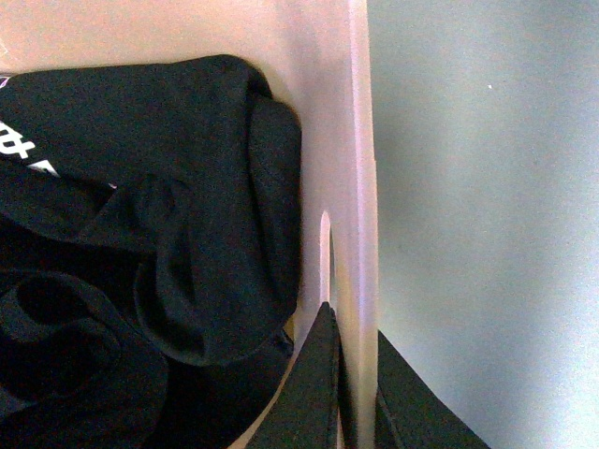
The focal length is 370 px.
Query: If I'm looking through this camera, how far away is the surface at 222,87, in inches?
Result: 6.8 in
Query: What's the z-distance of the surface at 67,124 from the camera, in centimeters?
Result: 20.6 cm
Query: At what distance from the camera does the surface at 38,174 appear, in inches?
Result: 8.8 in
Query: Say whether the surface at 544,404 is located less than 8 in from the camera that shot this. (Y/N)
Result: N
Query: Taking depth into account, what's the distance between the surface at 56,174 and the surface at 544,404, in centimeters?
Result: 40.0 cm
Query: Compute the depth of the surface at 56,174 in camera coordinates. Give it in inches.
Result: 8.8 in
